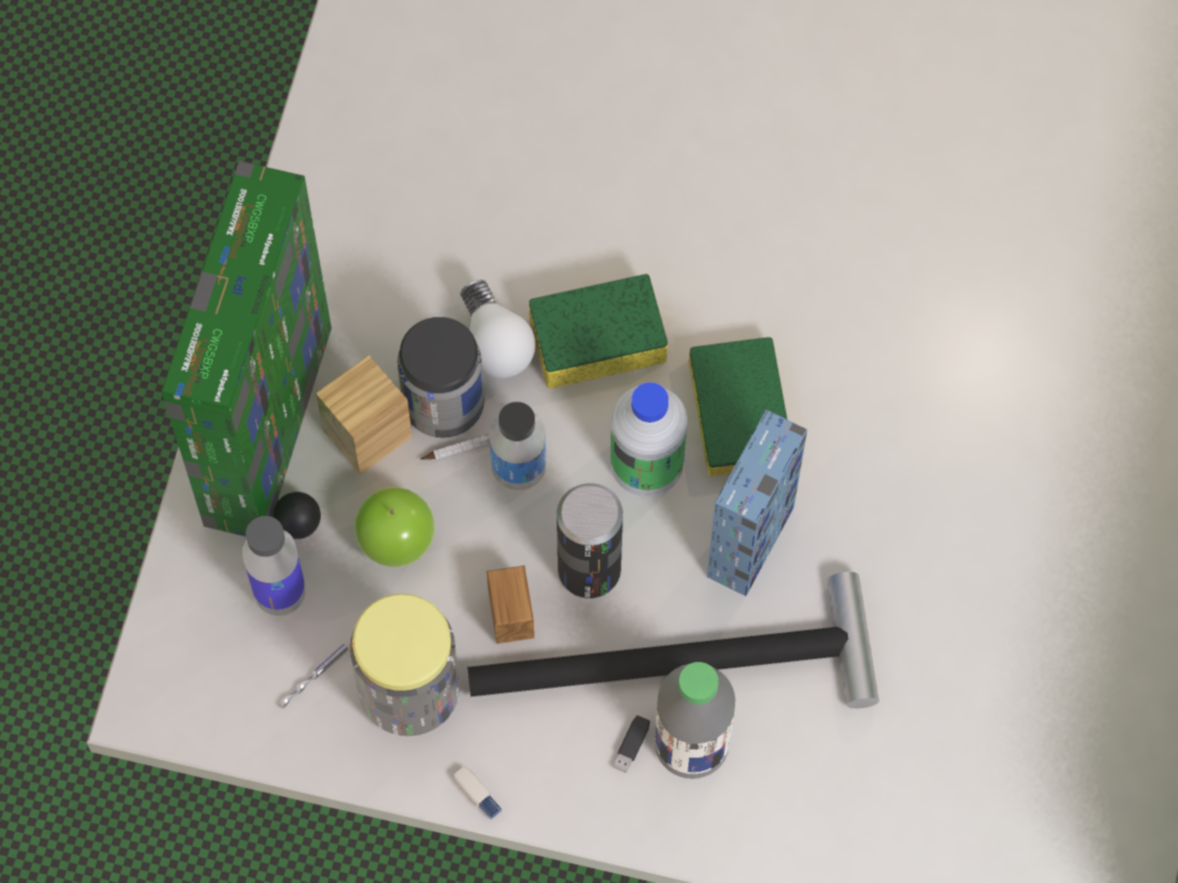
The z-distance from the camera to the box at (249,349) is 237 cm.
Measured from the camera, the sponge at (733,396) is 264 cm away.
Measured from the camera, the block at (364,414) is 257 cm away.
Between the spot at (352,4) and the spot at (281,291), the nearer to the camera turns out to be the spot at (281,291).
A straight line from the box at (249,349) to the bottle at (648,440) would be 35 cm long.
